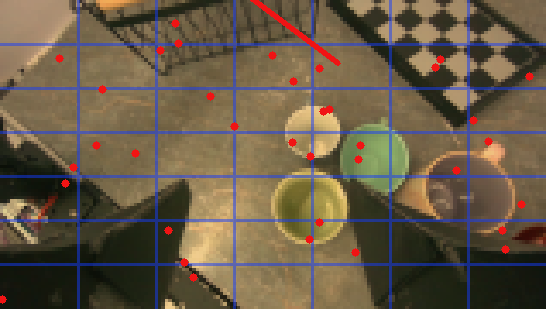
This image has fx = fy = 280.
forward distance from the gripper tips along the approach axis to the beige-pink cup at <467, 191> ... 100 millimetres
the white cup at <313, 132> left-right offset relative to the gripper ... 63 millimetres to the right
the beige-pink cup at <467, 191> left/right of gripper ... Right
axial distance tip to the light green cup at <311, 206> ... 117 millimetres
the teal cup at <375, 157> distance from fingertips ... 305 millimetres
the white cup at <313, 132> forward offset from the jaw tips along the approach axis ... 201 millimetres
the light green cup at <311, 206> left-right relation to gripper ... Right
